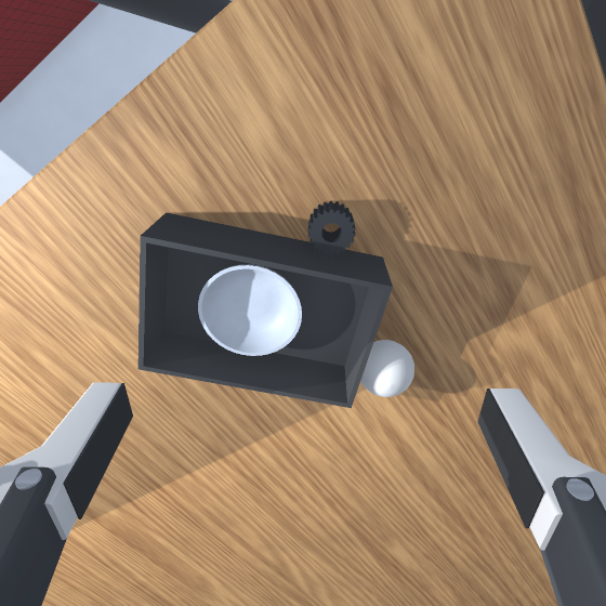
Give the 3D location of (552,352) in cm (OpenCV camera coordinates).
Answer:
(22.4, 4.4, 38.1)

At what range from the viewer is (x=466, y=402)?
0.412m

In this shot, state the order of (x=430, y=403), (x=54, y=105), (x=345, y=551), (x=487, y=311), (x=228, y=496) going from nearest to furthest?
(x=487, y=311), (x=430, y=403), (x=228, y=496), (x=345, y=551), (x=54, y=105)

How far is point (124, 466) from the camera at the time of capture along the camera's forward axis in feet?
1.564

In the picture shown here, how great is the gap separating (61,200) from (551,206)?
37.7 centimetres

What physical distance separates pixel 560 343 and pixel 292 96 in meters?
0.307

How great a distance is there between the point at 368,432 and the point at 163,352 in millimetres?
221

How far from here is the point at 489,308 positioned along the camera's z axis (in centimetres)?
36.2

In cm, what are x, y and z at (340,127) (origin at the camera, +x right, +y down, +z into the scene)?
(2.6, -12.4, 29.8)

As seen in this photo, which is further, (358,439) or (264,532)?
(264,532)

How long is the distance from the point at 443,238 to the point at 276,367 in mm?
176

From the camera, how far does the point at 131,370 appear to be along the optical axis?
41.0 cm

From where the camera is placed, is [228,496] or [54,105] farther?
[54,105]

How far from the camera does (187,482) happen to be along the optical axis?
48.5 centimetres

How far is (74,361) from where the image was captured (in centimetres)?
40.8

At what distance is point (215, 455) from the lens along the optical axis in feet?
1.514

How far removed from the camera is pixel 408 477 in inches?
18.37

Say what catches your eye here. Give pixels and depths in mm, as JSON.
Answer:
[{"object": "ball", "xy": [387, 369], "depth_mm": 342}, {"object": "bowl", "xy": [250, 310], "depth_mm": 364}, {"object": "bin", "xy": [326, 305], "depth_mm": 364}, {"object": "gear", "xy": [336, 237], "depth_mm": 321}]
